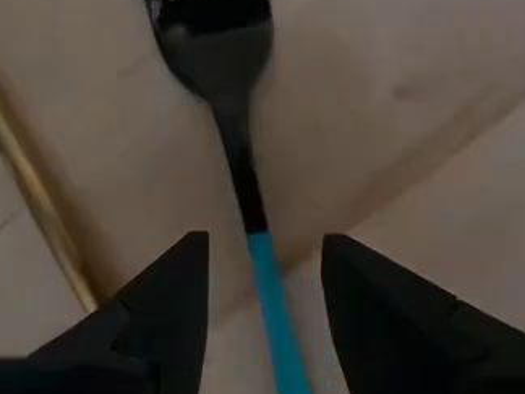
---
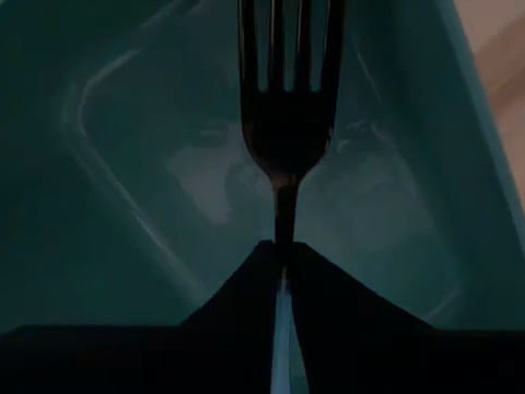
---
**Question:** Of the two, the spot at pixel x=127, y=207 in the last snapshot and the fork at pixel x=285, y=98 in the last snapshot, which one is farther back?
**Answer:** The spot at pixel x=127, y=207 in the last snapshot.

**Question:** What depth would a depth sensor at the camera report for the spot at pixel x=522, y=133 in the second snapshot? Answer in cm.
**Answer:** 13.2 centimeters.

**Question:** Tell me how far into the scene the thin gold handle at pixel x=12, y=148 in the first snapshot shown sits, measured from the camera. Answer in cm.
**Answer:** 11.8 centimeters.

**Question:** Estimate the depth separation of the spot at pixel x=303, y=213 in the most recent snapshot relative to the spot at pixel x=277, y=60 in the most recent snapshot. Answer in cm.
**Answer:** 5.9 centimeters.

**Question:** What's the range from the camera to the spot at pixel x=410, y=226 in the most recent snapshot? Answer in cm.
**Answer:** 15.1 centimeters.

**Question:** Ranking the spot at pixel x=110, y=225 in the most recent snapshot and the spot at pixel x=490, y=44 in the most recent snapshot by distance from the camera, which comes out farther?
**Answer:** The spot at pixel x=110, y=225 in the most recent snapshot.

